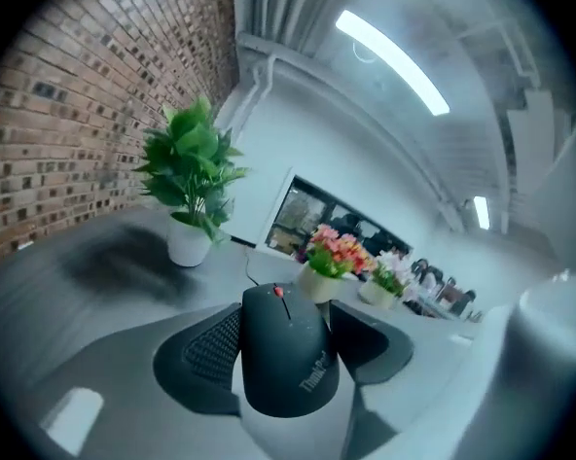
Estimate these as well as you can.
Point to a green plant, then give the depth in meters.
(191, 178), 0.219 meters
